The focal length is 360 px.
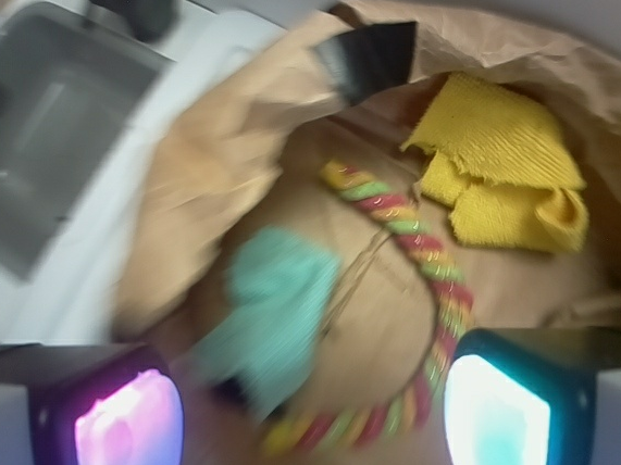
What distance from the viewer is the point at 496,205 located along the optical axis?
0.638ft

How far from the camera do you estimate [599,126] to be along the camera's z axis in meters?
0.153

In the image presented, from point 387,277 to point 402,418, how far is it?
3.00 inches

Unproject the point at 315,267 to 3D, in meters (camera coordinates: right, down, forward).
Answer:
(0.003, 0.017, 0.175)

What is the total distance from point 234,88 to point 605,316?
0.764 feet

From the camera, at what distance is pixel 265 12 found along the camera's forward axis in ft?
0.772

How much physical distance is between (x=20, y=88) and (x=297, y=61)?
308 millimetres

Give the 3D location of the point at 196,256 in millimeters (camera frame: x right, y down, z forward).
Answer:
(-33, 7, 104)

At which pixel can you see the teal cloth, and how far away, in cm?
(272, 312), 16.7 cm

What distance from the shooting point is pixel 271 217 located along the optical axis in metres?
0.214

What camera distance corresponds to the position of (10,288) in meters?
0.229

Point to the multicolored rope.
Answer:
[423, 252]

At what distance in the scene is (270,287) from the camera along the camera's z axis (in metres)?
0.175

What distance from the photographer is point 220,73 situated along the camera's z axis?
0.235 m

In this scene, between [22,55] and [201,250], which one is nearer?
[201,250]

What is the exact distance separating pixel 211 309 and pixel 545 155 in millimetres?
178

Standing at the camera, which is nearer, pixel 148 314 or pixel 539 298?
pixel 148 314

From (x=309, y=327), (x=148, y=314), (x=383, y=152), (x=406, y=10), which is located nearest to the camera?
(x=148, y=314)

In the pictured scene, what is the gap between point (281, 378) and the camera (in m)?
0.153
